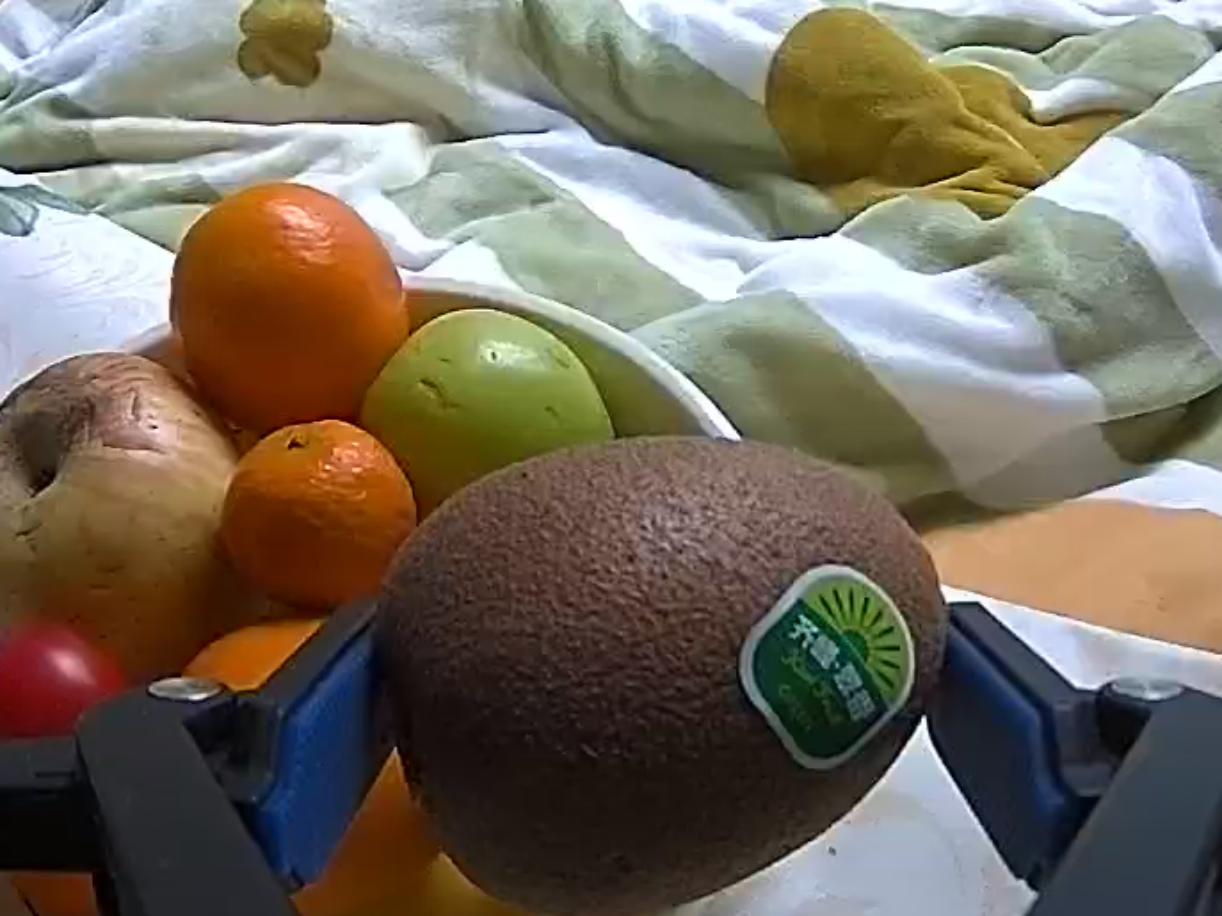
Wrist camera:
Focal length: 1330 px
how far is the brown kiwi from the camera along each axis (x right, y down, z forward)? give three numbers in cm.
(-0.7, 2.6, 11.5)
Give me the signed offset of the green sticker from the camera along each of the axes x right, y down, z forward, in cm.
(1.6, 3.1, 11.7)
